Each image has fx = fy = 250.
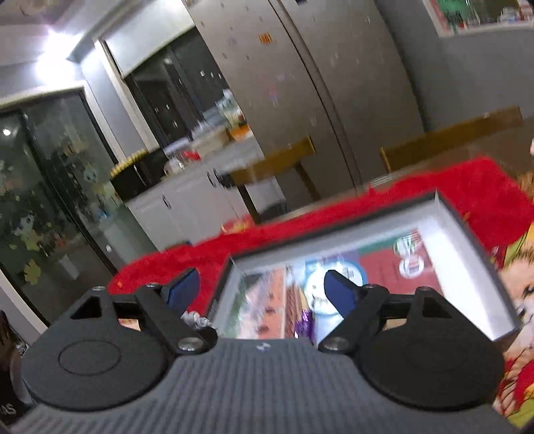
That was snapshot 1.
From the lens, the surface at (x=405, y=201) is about 29 cm away.
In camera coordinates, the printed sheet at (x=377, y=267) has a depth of 27 cm.
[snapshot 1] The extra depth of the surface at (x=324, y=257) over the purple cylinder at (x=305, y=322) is 8 cm.
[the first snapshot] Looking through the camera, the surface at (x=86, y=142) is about 187 cm away.
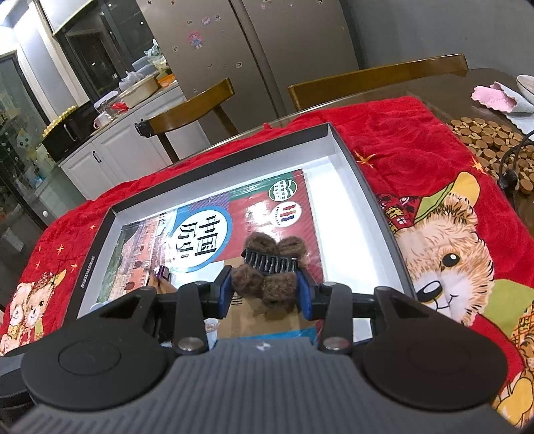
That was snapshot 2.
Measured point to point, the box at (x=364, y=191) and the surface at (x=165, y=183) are 24 cm apart.
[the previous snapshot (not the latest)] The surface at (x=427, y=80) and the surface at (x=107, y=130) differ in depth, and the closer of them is the surface at (x=427, y=80).
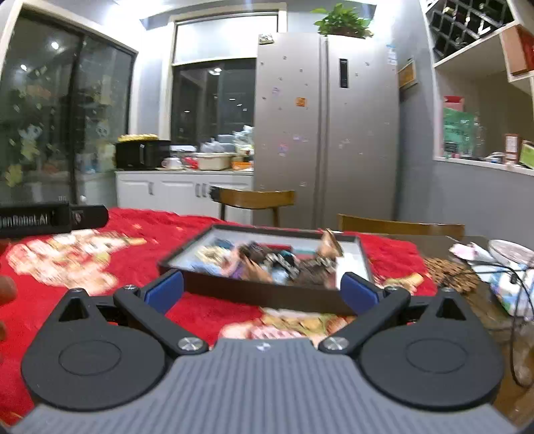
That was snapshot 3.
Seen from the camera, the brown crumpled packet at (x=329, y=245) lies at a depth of 44 cm.
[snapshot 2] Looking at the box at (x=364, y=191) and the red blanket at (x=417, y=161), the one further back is the red blanket.
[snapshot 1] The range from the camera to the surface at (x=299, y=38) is 103 cm.
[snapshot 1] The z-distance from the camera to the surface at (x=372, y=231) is 31 cm.
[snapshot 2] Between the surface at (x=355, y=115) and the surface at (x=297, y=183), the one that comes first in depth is the surface at (x=297, y=183).
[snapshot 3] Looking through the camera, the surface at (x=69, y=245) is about 47 cm away.
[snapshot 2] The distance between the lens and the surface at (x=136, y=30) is 143 cm.
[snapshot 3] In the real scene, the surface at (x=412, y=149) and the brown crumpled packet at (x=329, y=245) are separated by 128 cm, point to point.
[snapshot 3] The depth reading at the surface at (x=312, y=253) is 49 cm.
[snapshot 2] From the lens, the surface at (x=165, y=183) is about 30 cm away.
